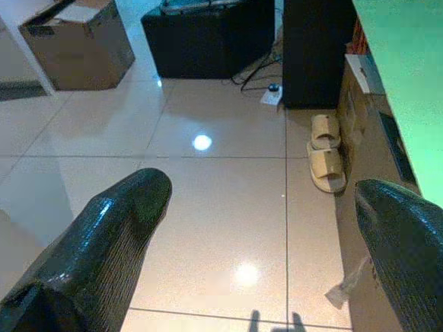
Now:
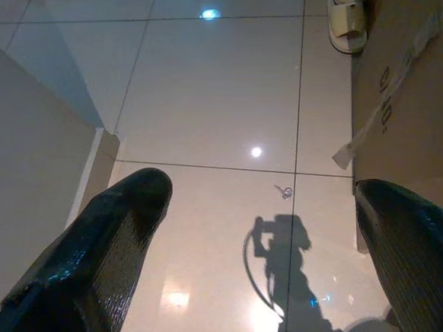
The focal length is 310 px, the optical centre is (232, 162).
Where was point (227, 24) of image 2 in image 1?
[218, 163]
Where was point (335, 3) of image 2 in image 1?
[313, 148]
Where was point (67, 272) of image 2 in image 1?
on the gripper
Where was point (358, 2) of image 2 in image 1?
[334, 148]
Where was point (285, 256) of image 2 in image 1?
out of view
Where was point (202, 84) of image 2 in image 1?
[190, 220]
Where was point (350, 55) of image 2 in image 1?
[332, 194]
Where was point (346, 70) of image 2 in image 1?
[330, 208]
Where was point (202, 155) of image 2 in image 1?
[186, 298]
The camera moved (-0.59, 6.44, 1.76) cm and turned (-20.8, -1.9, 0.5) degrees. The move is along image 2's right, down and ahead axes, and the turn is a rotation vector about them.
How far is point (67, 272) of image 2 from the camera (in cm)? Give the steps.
Same point in image 1: it moves with the camera, so can't triangulate
Depth ≈ 5.8 cm
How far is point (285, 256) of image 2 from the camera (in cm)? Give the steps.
Same point in image 1: out of view, so can't triangulate
Depth ≈ 73.4 cm
